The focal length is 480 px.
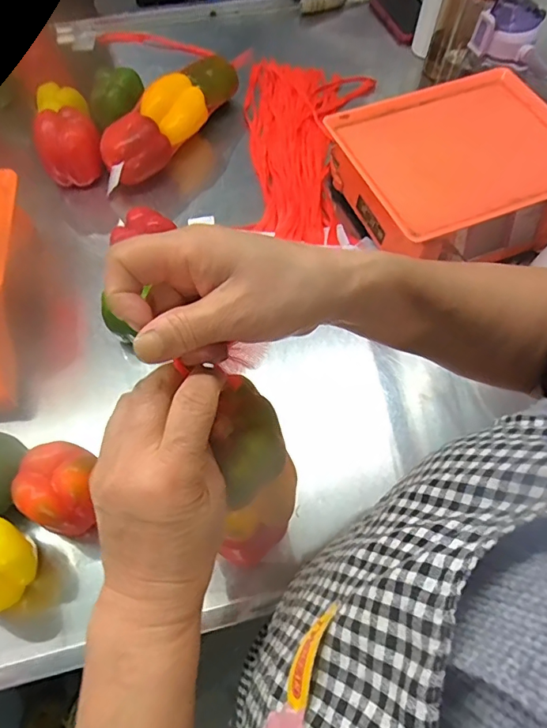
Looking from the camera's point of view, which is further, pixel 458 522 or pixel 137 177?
pixel 137 177

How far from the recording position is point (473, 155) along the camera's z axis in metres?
0.637

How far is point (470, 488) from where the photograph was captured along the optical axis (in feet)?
0.723

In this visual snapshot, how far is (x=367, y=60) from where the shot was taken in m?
1.028

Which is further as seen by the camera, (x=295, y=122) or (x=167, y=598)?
(x=295, y=122)

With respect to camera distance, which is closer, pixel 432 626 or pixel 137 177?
pixel 432 626

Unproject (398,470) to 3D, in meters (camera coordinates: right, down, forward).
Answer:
(0.142, 0.121, 0.539)

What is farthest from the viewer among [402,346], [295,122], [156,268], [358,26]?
[358,26]

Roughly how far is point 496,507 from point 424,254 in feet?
1.502

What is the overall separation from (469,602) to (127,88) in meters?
0.827

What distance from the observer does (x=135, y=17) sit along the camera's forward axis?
3.383 ft

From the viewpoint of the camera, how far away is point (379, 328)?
30.6 cm

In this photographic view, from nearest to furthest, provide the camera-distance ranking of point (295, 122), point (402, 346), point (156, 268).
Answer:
point (156, 268), point (402, 346), point (295, 122)

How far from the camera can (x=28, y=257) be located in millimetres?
665

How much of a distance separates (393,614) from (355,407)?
382mm

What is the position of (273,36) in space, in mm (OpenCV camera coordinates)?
(1, -736, 1068)

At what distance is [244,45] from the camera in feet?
3.540

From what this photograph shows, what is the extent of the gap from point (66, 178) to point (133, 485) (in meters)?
0.672

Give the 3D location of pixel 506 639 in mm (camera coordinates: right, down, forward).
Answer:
(74, 87, 150)

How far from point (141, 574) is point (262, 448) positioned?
10.3 cm

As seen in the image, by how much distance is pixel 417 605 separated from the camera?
17.2cm

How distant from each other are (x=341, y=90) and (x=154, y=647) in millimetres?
967

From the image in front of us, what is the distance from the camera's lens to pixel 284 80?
0.894 meters
